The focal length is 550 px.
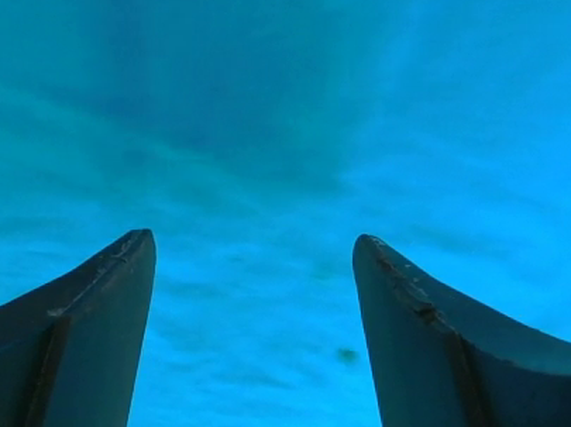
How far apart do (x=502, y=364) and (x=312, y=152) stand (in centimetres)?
11.0

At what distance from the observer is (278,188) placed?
0.569 feet

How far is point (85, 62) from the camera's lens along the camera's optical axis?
139 mm

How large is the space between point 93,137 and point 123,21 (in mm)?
34

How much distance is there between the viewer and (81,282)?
10.2 centimetres

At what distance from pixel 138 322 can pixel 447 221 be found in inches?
4.53

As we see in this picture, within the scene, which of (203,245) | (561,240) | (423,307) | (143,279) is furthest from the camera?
(561,240)

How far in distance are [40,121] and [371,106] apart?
0.10 m

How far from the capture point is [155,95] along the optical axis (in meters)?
0.15

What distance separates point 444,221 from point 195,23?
11.1 cm

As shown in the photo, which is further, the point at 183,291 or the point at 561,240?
the point at 561,240

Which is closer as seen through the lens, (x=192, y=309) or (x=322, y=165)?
(x=322, y=165)

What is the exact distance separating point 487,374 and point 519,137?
5.30 inches

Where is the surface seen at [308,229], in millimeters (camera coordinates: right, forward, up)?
(7, 185, -5)

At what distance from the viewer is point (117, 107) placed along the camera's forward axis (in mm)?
148

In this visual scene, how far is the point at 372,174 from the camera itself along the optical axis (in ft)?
0.58

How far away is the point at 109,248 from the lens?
12.6 centimetres

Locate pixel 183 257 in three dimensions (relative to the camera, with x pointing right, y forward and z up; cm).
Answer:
(-3.3, 18.0, -1.4)

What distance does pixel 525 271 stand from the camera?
220 mm

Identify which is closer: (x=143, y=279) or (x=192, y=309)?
(x=143, y=279)

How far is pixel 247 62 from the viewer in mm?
149

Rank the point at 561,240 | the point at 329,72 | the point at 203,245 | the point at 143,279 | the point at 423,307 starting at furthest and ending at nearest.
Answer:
the point at 561,240 > the point at 203,245 > the point at 329,72 > the point at 143,279 > the point at 423,307

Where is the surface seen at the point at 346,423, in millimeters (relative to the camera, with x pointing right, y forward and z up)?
(26, 250, -92)
